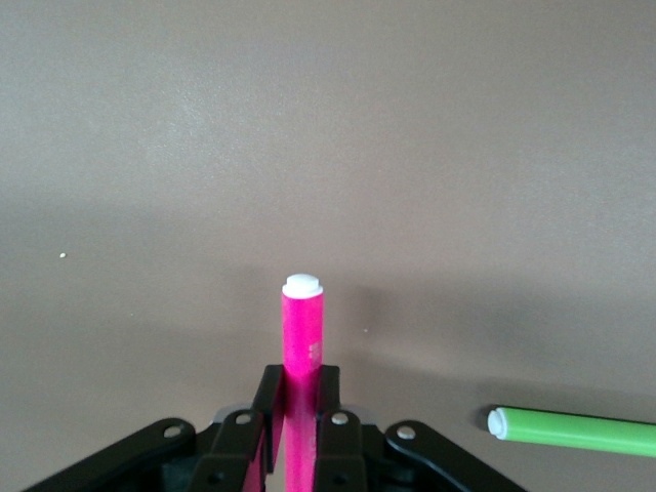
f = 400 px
(1) Say the depth of the magenta pen seen at (301,349). Give it in cm. Answer in a sentence.
Solution: From where the picture was taken, the magenta pen seen at (301,349) is about 14.7 cm away.
(2) Give an estimate of the distance between the magenta pen seen at (301,349) and the green pen seen at (573,429). Give it in cm. Answer in a sentence.
Solution: Going straight from the magenta pen seen at (301,349) to the green pen seen at (573,429) covers 15.0 cm.
(3) How far from the camera would you say the green pen seen at (573,429) is? Give it in cm. Answer in a sentence.
Solution: The camera sees the green pen seen at (573,429) at a depth of 19.6 cm.
(4) Measure the spot at pixel (341,192) to the spot at pixel (204,420), straight line. Give it in cm. Answer in a sentence.
Solution: The distance from the spot at pixel (341,192) to the spot at pixel (204,420) is 14.5 cm.
(5) What's the depth to the spot at pixel (510,426)? Give it in cm. Answer in a sentence.
Solution: From where the picture was taken, the spot at pixel (510,426) is about 19.5 cm away.
